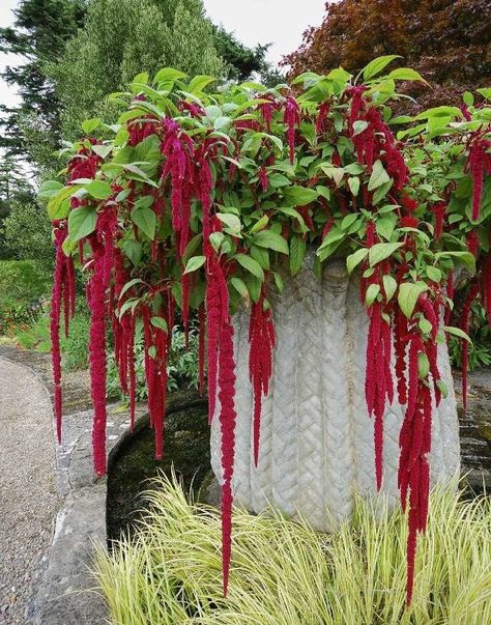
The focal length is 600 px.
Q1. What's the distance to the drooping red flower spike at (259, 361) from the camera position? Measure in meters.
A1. 1.35 m

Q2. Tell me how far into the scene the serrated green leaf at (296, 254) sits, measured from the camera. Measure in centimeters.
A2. 143 cm

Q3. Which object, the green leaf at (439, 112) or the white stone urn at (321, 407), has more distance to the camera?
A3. The white stone urn

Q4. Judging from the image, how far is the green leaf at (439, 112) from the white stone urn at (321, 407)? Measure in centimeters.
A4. 83 cm

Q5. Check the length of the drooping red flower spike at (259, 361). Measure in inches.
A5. 16 in

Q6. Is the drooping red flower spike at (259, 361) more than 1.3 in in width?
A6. Yes

